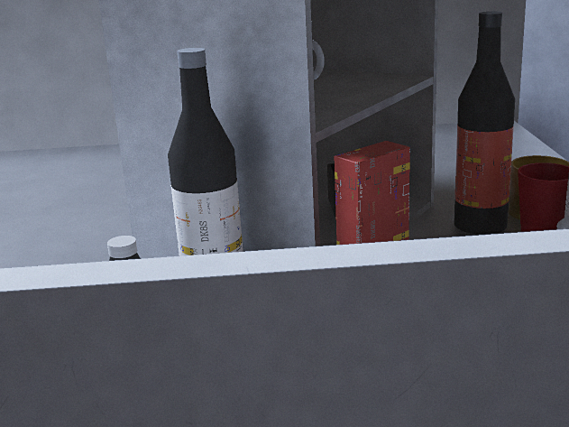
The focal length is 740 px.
Question: Estimate the distance between the camera and the bottle at (484,137). Reply in plain English.
Answer: The bottle at (484,137) is at a depth of 989 millimetres.

Question: As seen in the photo, which lies farther from the camera: the spot at (457,29) or the cup at (542,195)? Reply in plain English.
Answer: Measured from the camera, the farther of the spot at (457,29) and the cup at (542,195) is the spot at (457,29).

Question: closer one? the spot at (398,139) / the spot at (490,405)
Reply in plain English.
Answer: From the camera's viewpoint, the closer of the spot at (398,139) and the spot at (490,405) is the spot at (490,405).

Question: Which one is more distant from the lens: the spot at (488,124) or the spot at (351,224)? Reply in plain English.
Answer: Between the spot at (488,124) and the spot at (351,224), the greater distance from the camera belongs to the spot at (488,124).

Question: Would you say the spot at (468,167) sits under 2000 millimetres away from the camera?
Answer: Yes

Question: Depth reading at the spot at (324,232)? Reply in plain English.
Answer: The depth of the spot at (324,232) is 1051 millimetres.

Question: How far is the cup at (542,195) away from the bottle at (484,137)? Reply in plain English.
Answer: The distance from the cup at (542,195) to the bottle at (484,137) is 113 millimetres.

